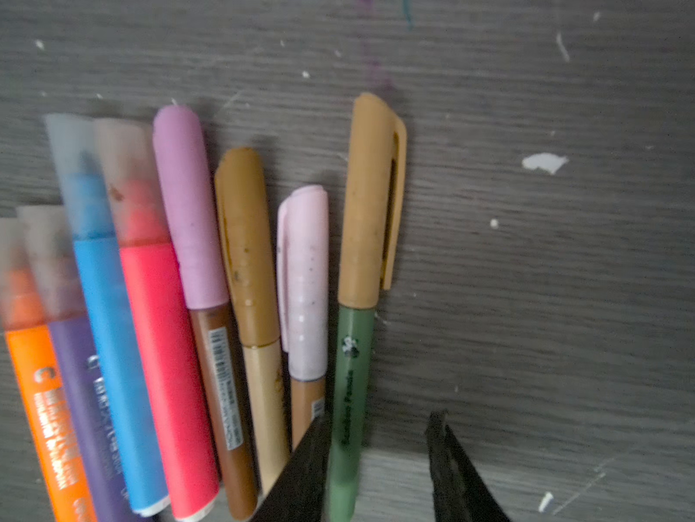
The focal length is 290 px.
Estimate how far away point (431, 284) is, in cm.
10.0
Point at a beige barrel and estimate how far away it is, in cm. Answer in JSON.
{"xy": [266, 407], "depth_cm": 10.0}
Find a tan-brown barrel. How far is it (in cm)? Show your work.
Location: (305, 407)
Endpoints: (291, 413), (323, 412)
Apparent span = √((323 - 291)² + (413 - 412)²) = 32 px
Real span ≈ 1.1 cm
Depth = focal length × real span / apparent span = 290 × 1.1 / 32 = 10.0 cm
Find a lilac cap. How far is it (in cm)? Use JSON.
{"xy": [187, 204], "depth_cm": 9.0}
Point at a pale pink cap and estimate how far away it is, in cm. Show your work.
Location: (305, 281)
Endpoints: (302, 187), (302, 380)
Apparent span = 380 - 187 = 193 px
Real span ≈ 5.7 cm
Depth = focal length × real span / apparent span = 290 × 5.7 / 193 = 8.6 cm
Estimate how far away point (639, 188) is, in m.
0.089
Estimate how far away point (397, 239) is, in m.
0.098
